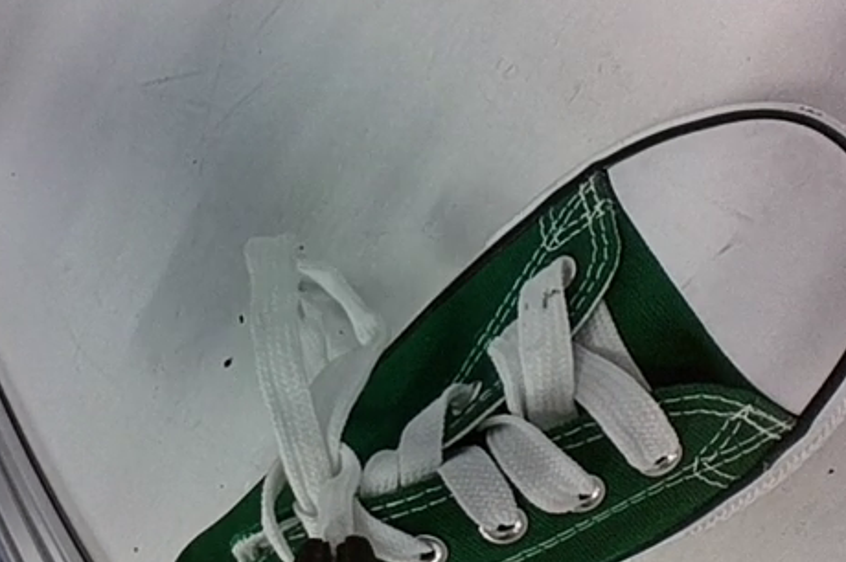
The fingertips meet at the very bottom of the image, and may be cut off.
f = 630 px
if the hand moves 5 centimetres straight ahead, does it still fall short of the shoe no
Is the gripper currently to the right of the shoe, so that it must move left? no
